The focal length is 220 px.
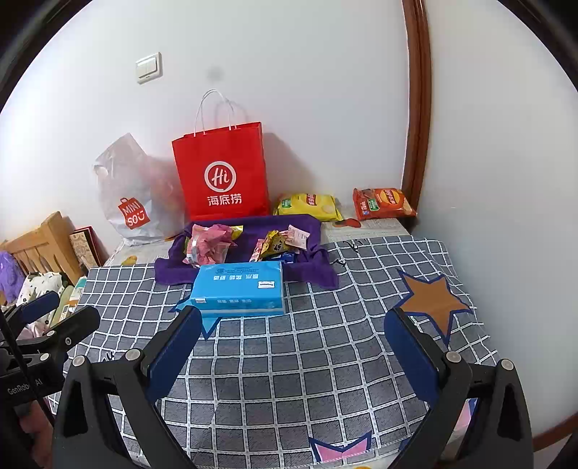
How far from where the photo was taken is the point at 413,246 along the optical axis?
1.680 feet

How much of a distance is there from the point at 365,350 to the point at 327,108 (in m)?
0.597

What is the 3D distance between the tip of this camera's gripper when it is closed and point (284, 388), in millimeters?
208

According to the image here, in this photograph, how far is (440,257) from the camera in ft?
1.613

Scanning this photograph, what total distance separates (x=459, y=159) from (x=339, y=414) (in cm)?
62.0

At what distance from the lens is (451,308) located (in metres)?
0.334

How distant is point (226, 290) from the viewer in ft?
1.139

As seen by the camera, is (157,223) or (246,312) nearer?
(246,312)

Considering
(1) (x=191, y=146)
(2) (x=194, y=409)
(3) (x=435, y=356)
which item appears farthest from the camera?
(1) (x=191, y=146)

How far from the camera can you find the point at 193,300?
33.6cm

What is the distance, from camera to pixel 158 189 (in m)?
0.511

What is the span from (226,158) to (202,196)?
128 mm

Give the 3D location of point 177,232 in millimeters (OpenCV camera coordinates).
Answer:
(-346, -37, 599)

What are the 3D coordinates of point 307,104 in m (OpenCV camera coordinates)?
(0.038, -0.389, 0.529)

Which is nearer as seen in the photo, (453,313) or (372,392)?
(372,392)

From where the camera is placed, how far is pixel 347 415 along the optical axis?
225 mm

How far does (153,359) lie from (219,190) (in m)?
0.541

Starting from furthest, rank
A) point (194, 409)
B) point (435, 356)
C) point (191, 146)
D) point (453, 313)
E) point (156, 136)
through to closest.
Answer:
point (156, 136), point (191, 146), point (453, 313), point (194, 409), point (435, 356)

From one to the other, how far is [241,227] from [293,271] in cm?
19.0

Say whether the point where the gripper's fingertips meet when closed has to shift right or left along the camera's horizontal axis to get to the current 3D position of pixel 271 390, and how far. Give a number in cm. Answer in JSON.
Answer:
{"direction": "left", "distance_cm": 3.1}

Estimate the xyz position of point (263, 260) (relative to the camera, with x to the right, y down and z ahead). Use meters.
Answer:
(-0.065, 0.032, 0.468)

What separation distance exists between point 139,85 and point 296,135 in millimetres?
515

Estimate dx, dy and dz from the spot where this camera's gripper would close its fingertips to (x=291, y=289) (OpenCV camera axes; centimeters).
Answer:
(-0.6, 4.8, 29.4)

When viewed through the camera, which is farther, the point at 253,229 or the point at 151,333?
the point at 253,229

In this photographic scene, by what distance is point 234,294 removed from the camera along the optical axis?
34.2 centimetres

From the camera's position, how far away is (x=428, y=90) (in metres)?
0.448

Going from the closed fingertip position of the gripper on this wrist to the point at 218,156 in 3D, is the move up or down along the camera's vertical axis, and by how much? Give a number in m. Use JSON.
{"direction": "up", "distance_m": 0.255}
